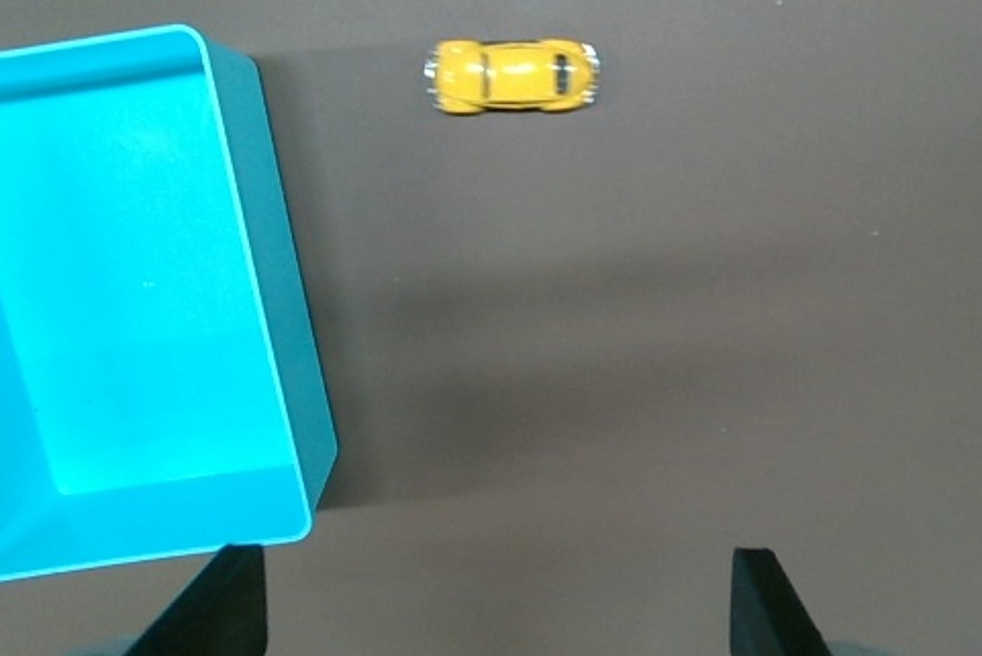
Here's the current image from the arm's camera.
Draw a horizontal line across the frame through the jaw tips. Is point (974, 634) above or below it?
below

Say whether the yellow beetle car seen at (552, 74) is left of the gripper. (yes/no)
no

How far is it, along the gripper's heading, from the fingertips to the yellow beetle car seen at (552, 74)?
38.0 cm

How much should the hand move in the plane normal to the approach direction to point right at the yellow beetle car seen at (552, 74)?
1.0 cm to the right, 15.5 cm up

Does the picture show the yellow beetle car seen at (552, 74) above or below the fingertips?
above

